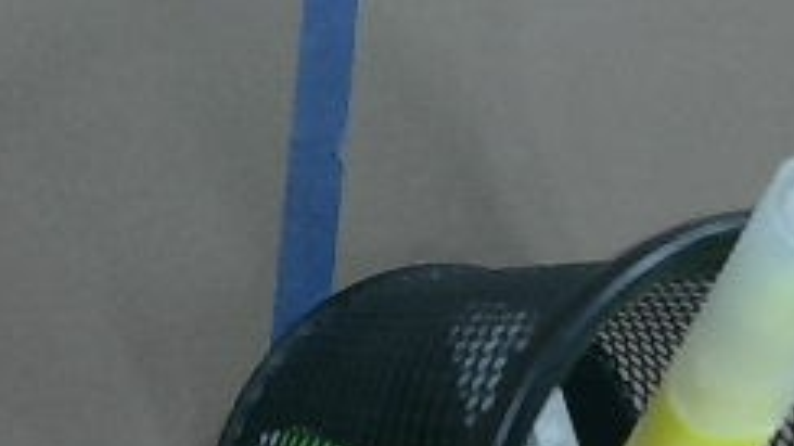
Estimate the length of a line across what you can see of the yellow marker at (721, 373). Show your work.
True size ≈ 1.5 cm
Edges: (680, 345), (785, 416)
Size in the image = √((785 − 680)² + (416 − 345)²) = 127 px
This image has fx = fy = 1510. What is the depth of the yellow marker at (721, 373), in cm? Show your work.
Distance from the camera = focal length × true size ÷ size in the image = 1510 × 1.5 ÷ 127 = 17.8 cm
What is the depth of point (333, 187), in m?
0.256
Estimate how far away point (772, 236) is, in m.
0.165
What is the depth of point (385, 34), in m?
0.265
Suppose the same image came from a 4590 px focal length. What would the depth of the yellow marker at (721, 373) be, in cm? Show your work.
Distance from the camera = focal length × true size ÷ size in the image = 4590 × 1.5 ÷ 127 = 54.2 cm
